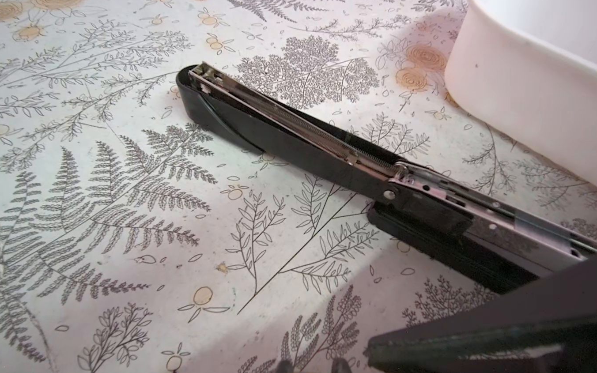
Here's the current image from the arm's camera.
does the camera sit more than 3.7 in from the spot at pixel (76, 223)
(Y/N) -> Y
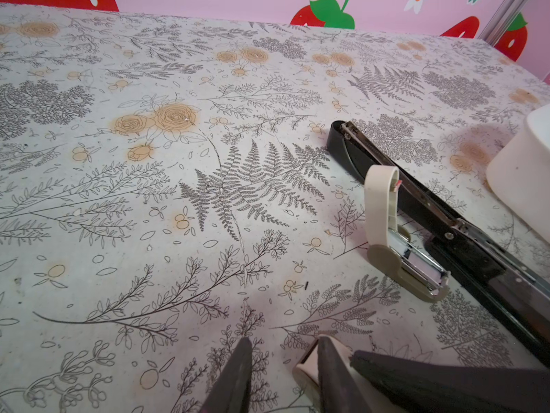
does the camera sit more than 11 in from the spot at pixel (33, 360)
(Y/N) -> N
